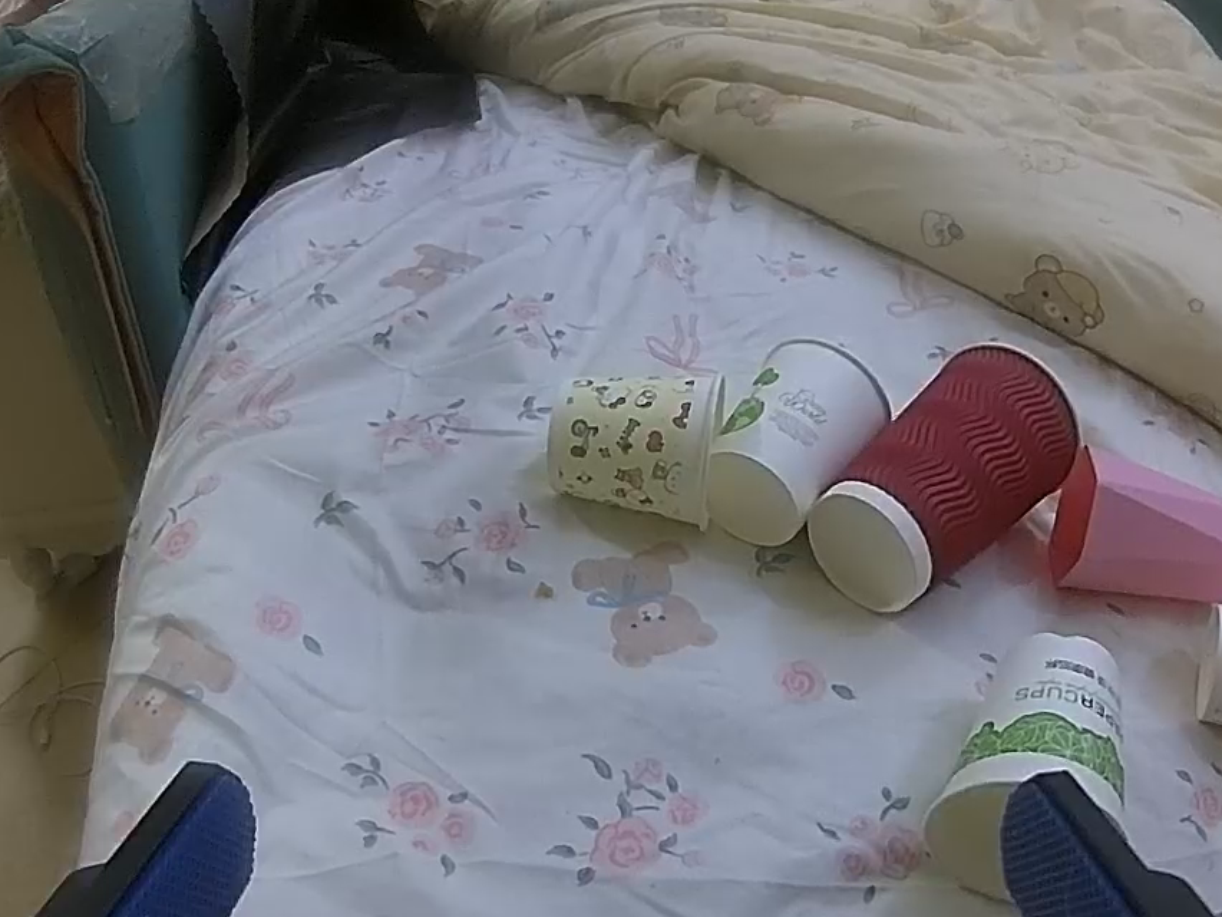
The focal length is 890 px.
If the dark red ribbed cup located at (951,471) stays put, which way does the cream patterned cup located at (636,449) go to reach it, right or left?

right

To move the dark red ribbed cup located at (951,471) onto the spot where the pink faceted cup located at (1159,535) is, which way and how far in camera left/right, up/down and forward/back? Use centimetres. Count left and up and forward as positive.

-10.8, -2.8, -0.1

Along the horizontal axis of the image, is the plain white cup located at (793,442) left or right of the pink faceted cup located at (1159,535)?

left

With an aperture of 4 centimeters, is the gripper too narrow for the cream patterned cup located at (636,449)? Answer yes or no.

Yes

